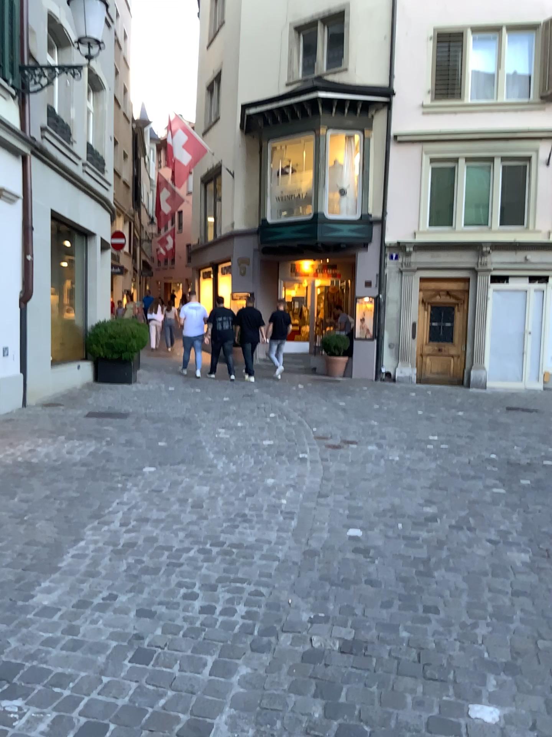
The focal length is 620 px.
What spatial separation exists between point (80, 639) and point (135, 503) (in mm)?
1614

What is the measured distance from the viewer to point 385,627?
2514 millimetres

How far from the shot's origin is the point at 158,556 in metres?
3.17

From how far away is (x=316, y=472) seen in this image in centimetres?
498

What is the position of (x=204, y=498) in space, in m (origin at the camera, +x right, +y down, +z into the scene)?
(-0.48, 0.93, 4.18)

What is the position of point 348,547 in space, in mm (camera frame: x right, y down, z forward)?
(401, 1023, 3377)

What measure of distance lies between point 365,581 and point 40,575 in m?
1.53

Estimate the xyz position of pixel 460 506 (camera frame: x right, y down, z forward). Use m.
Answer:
(1.23, 0.97, 4.08)

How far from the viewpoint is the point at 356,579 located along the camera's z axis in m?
2.97

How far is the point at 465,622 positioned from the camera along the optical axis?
8.42ft

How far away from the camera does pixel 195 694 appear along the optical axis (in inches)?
81.4

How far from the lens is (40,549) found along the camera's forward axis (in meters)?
3.18

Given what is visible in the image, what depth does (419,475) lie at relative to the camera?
16.1 feet

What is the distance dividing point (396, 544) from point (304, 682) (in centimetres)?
140

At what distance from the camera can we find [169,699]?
203cm

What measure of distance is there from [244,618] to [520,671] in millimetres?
1072
